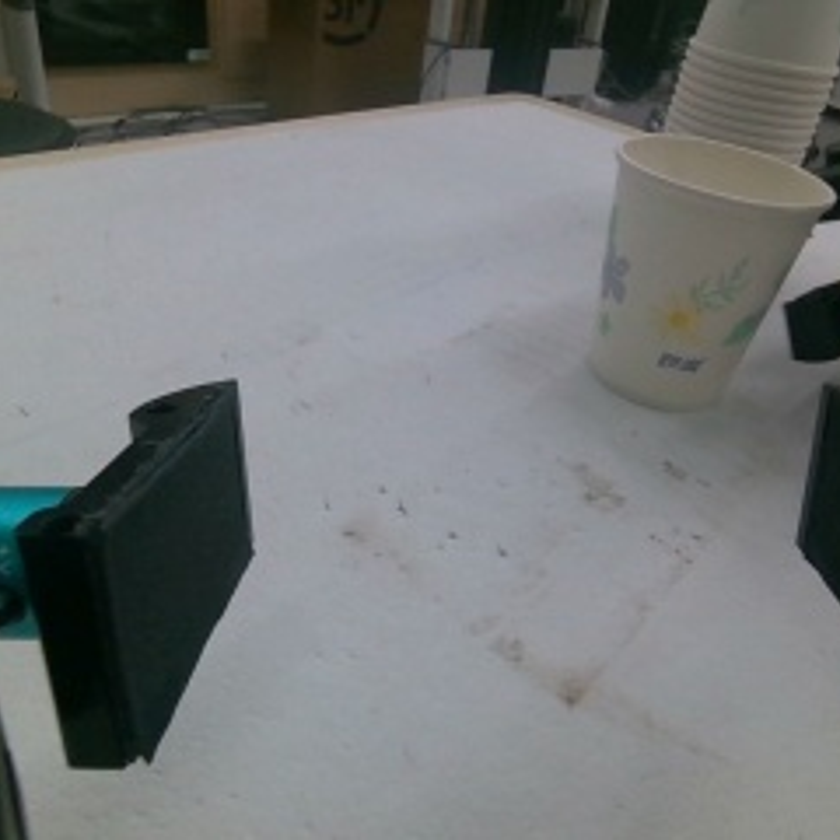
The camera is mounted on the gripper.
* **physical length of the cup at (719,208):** 10 cm
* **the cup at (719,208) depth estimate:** 22 cm
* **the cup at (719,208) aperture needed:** 6 cm
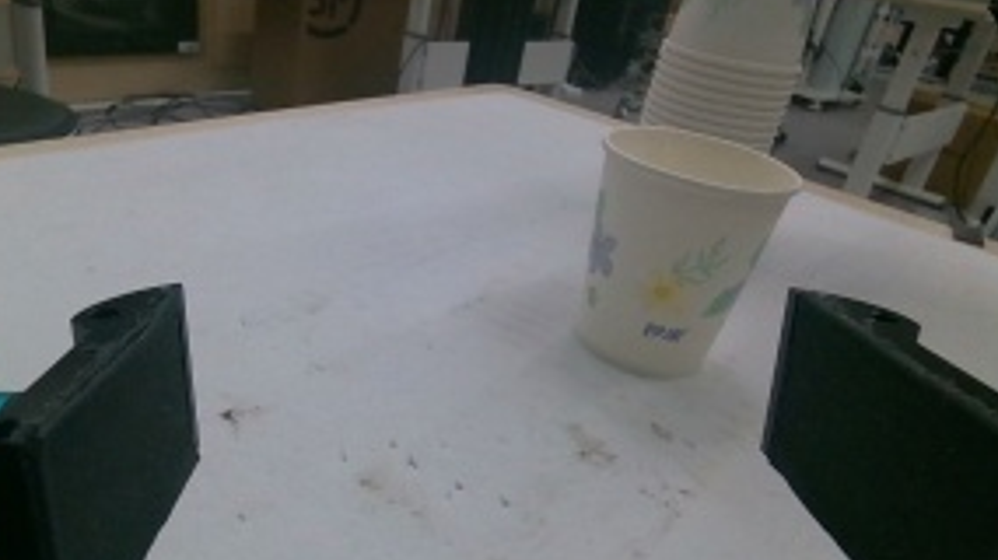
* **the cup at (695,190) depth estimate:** 25 cm
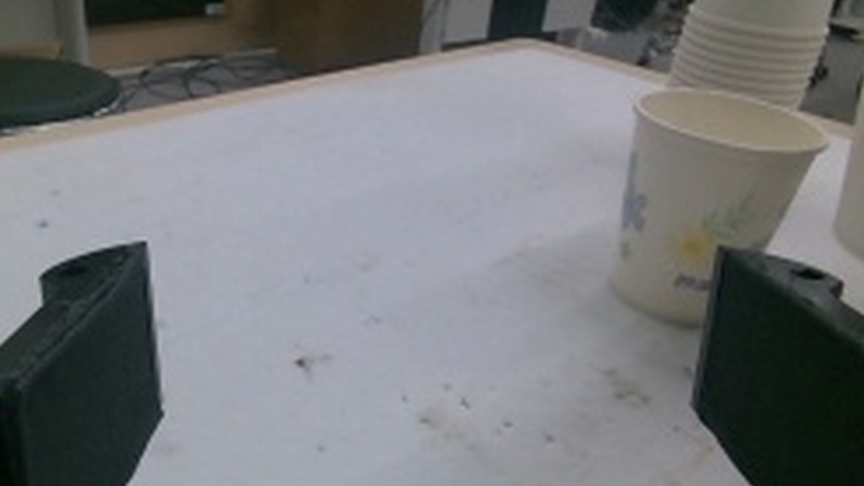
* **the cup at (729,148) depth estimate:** 27 cm
